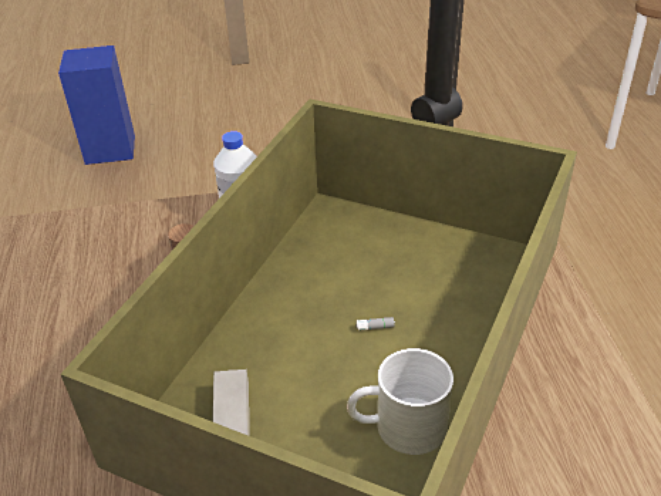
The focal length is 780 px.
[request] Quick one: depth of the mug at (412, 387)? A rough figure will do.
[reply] 1.0 m
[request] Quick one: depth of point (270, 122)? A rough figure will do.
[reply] 2.7 m
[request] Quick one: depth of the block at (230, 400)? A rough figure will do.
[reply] 0.9 m
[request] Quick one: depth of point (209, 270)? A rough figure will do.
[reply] 1.0 m
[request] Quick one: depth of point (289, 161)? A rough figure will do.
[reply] 1.2 m
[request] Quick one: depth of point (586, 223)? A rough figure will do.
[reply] 2.2 m
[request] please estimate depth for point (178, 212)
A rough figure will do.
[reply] 1.3 m
